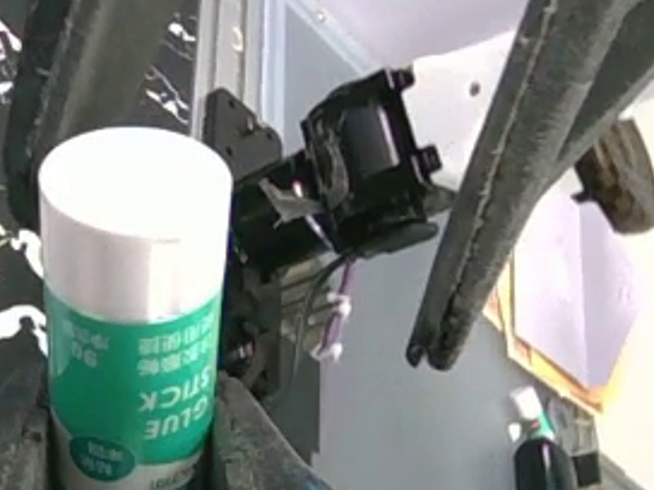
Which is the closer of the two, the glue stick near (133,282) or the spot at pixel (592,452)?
glue stick near (133,282)

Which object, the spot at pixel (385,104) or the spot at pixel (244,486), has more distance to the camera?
spot at pixel (385,104)

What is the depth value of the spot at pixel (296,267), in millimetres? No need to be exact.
645

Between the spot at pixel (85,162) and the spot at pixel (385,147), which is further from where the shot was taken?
spot at pixel (385,147)

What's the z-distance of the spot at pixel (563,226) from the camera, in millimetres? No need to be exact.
1108

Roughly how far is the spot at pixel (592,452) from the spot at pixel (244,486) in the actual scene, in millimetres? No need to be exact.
914

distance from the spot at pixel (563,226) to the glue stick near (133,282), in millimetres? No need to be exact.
1040

